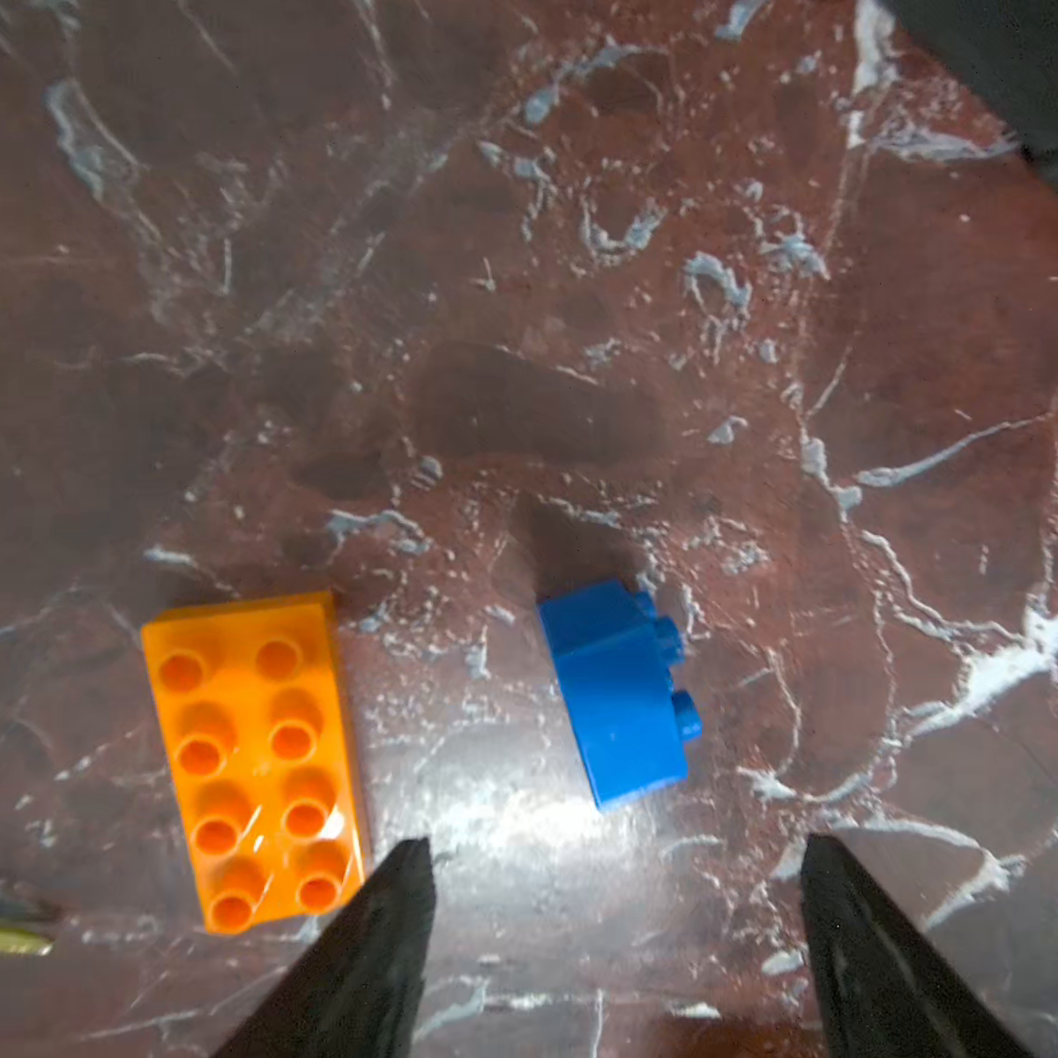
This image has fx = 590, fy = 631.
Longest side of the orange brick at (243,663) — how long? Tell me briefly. 6.6cm, roughly.
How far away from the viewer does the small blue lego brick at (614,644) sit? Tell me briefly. 10.9cm from the camera.
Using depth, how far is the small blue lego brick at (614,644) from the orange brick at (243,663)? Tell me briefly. 7.2cm or so.
